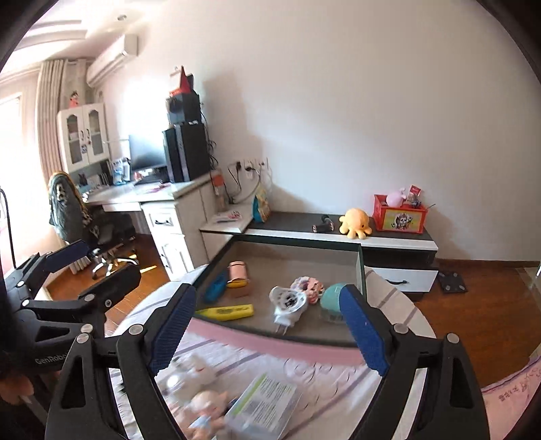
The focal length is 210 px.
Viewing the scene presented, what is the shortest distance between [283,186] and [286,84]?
0.705 meters

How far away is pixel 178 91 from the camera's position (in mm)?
1006

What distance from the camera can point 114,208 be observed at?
123.7 centimetres

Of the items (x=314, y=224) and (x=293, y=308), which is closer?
(x=293, y=308)

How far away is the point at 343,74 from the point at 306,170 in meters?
0.701

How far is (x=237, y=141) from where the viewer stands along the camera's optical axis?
4.411 feet

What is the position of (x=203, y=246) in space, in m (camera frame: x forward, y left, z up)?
(1.343, 0.419, -0.094)

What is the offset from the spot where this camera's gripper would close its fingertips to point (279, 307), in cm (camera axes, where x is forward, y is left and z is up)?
(16.3, -1.8, -7.5)

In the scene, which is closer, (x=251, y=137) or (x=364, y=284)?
(x=364, y=284)

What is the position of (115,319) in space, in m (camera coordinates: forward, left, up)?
(1.111, 1.086, -0.629)

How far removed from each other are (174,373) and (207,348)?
0.244 ft

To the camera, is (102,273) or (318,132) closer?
(318,132)

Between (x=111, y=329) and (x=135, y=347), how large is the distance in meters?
1.552

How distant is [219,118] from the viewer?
4.258 feet

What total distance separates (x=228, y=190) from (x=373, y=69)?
1.340 meters

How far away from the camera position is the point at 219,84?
117.5cm

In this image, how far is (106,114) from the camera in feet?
5.029

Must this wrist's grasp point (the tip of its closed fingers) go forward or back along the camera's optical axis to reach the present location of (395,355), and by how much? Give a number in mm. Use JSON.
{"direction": "back", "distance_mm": 73}

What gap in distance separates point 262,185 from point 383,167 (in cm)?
84.0

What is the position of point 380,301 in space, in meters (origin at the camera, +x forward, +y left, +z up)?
(0.315, -0.200, -0.122)

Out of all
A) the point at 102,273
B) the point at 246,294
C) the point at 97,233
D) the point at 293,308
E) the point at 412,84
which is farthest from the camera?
the point at 102,273

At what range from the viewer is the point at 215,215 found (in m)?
1.413

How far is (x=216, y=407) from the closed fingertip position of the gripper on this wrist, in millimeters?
173

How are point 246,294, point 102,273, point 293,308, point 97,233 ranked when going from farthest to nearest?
1. point 102,273
2. point 97,233
3. point 246,294
4. point 293,308

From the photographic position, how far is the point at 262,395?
0.572 ft

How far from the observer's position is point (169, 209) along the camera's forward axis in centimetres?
107.5

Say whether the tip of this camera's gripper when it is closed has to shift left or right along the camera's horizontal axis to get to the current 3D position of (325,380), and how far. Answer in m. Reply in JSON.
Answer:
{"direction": "right", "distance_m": 0.075}
